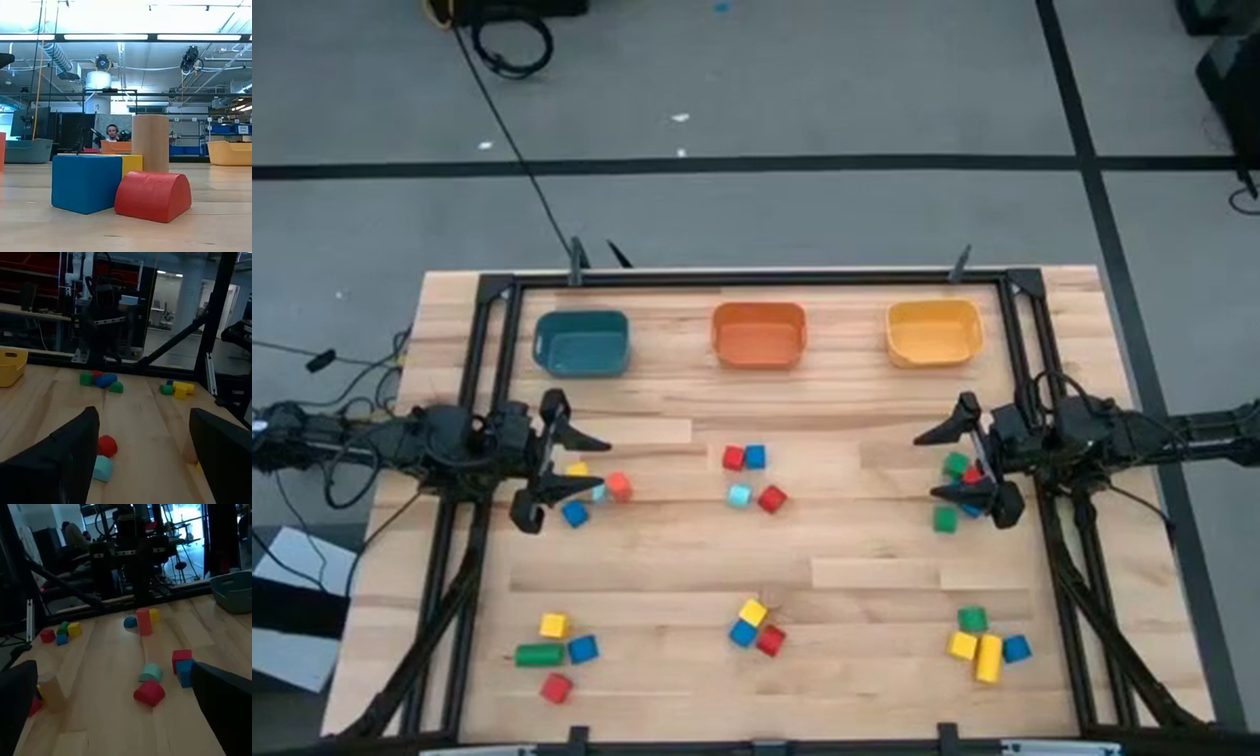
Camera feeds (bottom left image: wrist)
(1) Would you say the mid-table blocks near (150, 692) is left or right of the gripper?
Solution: The answer is right.
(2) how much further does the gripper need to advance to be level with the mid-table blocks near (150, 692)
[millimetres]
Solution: I'd say 183 millimetres.
